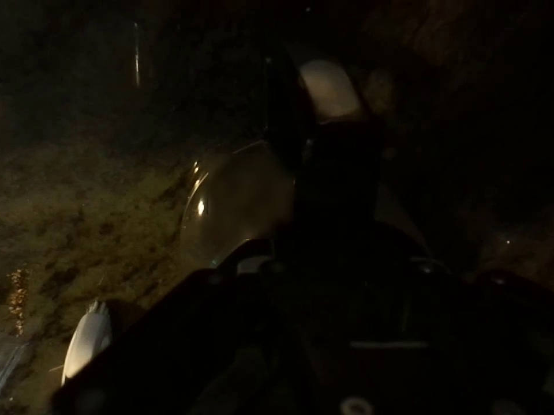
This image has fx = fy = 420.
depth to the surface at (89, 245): 13.1 inches
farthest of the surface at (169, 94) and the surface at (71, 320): The surface at (71, 320)
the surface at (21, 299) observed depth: 13.4 inches
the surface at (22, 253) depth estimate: 12.8 inches
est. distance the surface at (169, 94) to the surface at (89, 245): 5.5 inches
